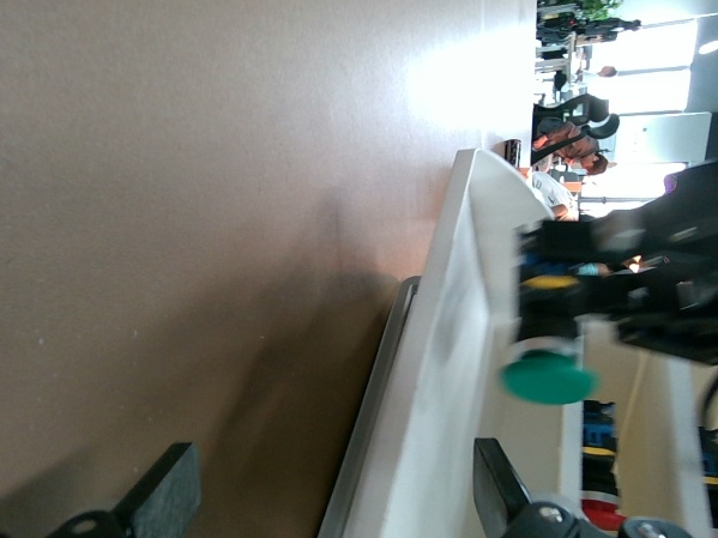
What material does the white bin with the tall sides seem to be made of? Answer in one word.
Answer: Plastic
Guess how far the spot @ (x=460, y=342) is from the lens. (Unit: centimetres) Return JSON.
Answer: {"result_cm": 31.7}
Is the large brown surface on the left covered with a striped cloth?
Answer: No, the brown surface is bare.
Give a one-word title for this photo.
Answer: Workspace
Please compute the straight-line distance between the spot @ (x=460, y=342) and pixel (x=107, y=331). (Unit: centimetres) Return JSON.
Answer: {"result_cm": 22.3}
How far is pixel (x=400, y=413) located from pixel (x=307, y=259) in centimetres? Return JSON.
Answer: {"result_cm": 12.1}
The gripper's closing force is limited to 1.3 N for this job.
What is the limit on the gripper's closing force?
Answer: 1.3 N
